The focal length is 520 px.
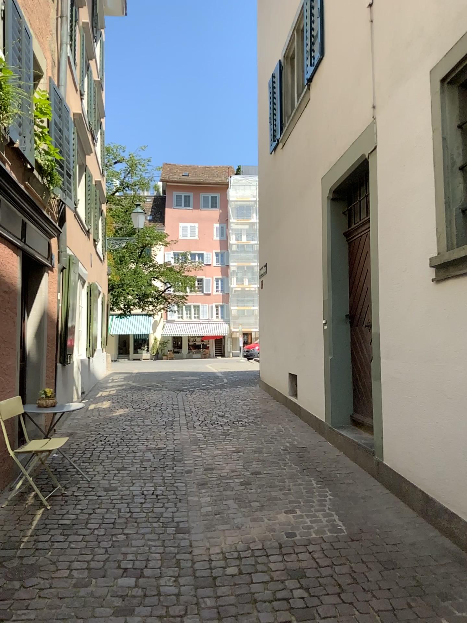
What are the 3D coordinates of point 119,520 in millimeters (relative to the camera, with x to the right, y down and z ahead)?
(-830, 1520, 3738)

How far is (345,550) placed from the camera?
10.6 ft

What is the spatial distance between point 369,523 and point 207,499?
129 centimetres

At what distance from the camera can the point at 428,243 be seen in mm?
3617

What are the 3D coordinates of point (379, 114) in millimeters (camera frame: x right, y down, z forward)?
(1274, -1715, 4559)

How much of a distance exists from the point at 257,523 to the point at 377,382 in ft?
5.57

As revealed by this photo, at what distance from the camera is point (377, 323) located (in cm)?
459

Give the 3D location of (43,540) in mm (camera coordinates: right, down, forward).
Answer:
(-1242, 1501, 3379)

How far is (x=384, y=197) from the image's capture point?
4496mm

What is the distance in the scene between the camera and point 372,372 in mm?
4680

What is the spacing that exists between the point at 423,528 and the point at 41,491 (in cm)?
299

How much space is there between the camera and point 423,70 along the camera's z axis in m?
3.70

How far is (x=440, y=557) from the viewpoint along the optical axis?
10.2ft

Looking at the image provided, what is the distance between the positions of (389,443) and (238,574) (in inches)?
78.2

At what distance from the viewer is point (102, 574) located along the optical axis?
9.69 ft

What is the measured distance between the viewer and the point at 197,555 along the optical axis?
3.23 meters
